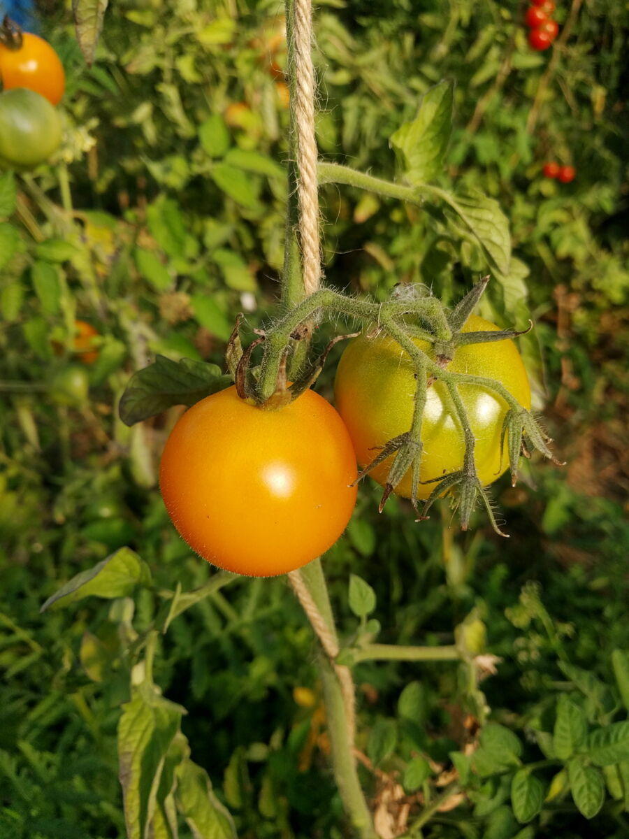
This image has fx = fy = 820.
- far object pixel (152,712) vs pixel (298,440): Pixel (152,712)
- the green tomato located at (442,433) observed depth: 0.216 metres
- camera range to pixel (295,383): 0.212 metres
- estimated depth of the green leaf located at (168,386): 0.247 metres
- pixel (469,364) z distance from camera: 0.219 metres
